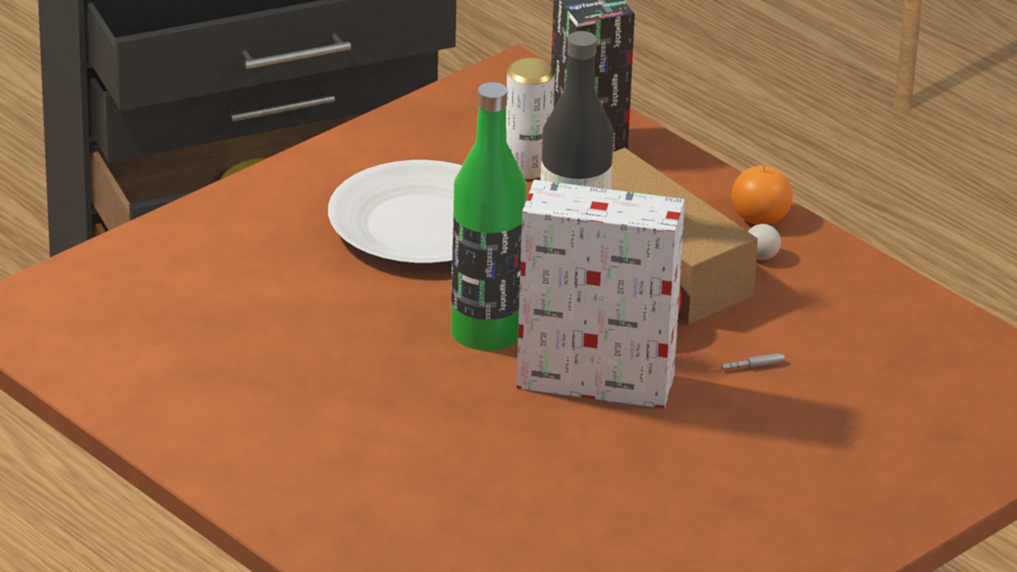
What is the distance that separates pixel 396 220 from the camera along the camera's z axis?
4460mm

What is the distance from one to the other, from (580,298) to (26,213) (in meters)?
2.100

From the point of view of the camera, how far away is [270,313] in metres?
4.310

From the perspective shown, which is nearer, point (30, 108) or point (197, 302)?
point (197, 302)

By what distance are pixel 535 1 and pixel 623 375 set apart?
2.525 m

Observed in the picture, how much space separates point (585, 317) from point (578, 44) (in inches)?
11.52

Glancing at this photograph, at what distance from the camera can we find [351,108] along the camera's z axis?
5.619 metres

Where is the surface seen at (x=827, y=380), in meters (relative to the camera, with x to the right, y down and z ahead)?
(0.336, 0.099, 4.235)

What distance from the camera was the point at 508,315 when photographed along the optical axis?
13.933 feet

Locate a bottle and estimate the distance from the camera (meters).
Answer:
[487, 233], 4.179 meters

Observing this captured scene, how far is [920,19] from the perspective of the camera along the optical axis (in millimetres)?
6617

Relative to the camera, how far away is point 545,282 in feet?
13.533

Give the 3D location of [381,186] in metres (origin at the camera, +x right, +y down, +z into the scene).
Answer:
(-0.143, -0.111, 4.502)

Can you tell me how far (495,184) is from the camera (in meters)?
4.155

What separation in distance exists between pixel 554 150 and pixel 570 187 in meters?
0.145

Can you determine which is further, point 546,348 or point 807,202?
point 807,202

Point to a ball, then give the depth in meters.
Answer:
(766, 241), 4.394 meters

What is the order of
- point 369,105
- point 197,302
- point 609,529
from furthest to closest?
1. point 369,105
2. point 197,302
3. point 609,529

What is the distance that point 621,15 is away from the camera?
446.9 centimetres
